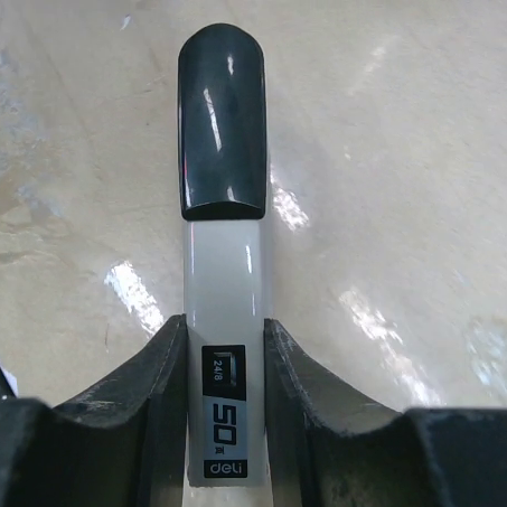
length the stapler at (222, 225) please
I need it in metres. Around 0.136 metres long.
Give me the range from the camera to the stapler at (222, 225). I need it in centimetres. Somewhere near 12.8 centimetres.
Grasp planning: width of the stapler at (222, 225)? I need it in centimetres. Probably around 2.3 centimetres.
